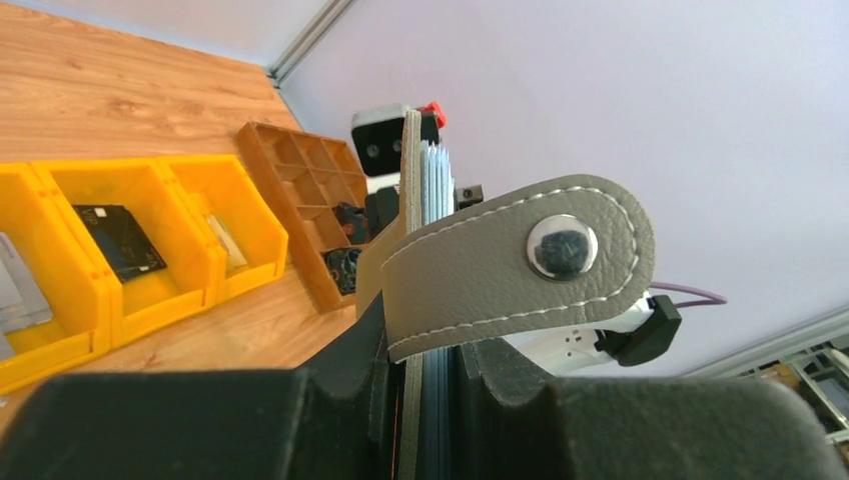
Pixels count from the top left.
Input: What distance is the metal snap seen at <561, 237> from the camera at?
Output: 70 mm.
Input: How wide is the metal snap seen at <561, 237> where the fingers would close on it?
Output: 11 mm.
Input: Guess how far the wooden divided tray seen at <304, 169> is from the lens.
Output: 784 mm.
Input: i need the depth for the yellow bin seen at <60, 344>
Output: 357 mm.
